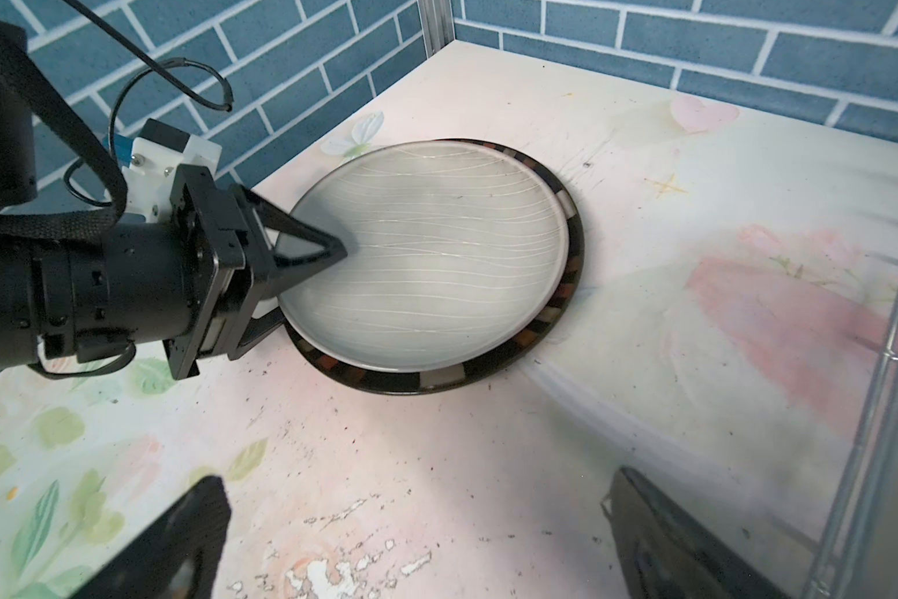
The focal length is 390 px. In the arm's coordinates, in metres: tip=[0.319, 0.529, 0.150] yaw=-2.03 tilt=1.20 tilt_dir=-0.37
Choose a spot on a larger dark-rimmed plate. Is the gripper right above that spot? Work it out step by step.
Larger dark-rimmed plate: at (447, 383)
Spot straight below the gripper: (468, 566)
Offset right in the picture ≈ 0.000 m
Offset up in the picture ≈ 0.076 m
Picture right, in the arm's axes = (cos(yaw), sin(yaw)) = (cos(-2.03), sin(-2.03)) = (-0.443, -0.896)
Picture up, in the arm's axes = (-sin(yaw), cos(yaw)) = (0.896, -0.443)
Move = offset right × picture right + offset up × picture up = 0.000 × (-0.443, -0.896) + 0.076 × (0.896, -0.443) = (0.068, -0.034) m
Target = tip + move = (0.319, 0.529) + (0.068, -0.034) = (0.387, 0.495) m
Length of the move = √(0.068² + (-0.034)²) = 0.076 m
Lined up (within 0.02 m)? 0.076 ≥ 0.02, so no
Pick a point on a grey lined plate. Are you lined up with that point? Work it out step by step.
Grey lined plate: at (424, 259)
Spot straight below the gripper: (468, 566)
Offset right in the picture ≈ -0.011 m
Offset up in the picture ≈ 0.172 m
Picture right, in the arm's axes = (cos(yaw), sin(yaw)) = (cos(-2.03), sin(-2.03)) = (-0.443, -0.896)
Picture up, in the arm's axes = (-sin(yaw), cos(yaw)) = (0.896, -0.443)
Move = offset right × picture right + offset up × picture up = -0.011 × (-0.443, -0.896) + 0.172 × (0.896, -0.443) = (0.159, -0.066) m
Target = tip + move = (0.319, 0.529) + (0.159, -0.066) = (0.478, 0.463) m
Length of the move = √(0.159² + (-0.066)²) = 0.172 m
Lined up (within 0.02 m)? 0.172 ≥ 0.02, so no
